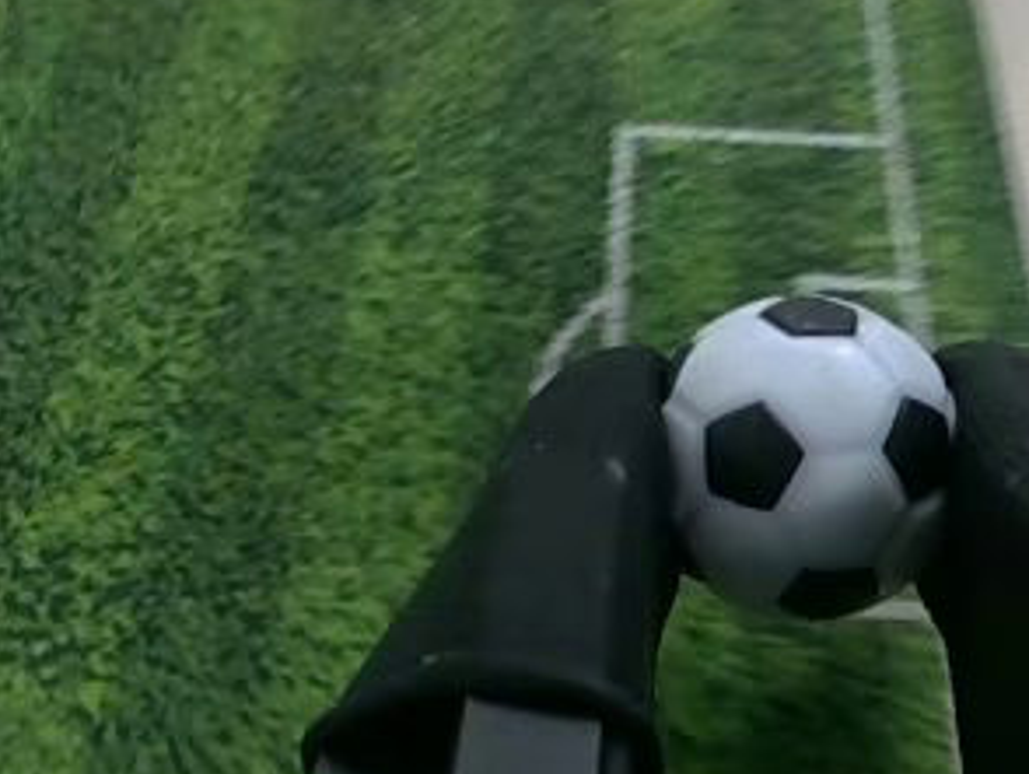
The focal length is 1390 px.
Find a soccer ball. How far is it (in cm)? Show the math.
Location: (810, 415)
Edges: (781, 611), (826, 299)
Apparent span = √((826 - 781)² + (611 - 299)²) = 315 px
Physical span ≈ 2.1 cm
Depth = focal length · physical span / apparent span = 1390 · 2.1 / 315 = 9.3 cm
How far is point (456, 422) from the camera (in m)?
0.127
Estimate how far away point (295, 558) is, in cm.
11.9
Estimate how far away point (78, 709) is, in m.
0.110
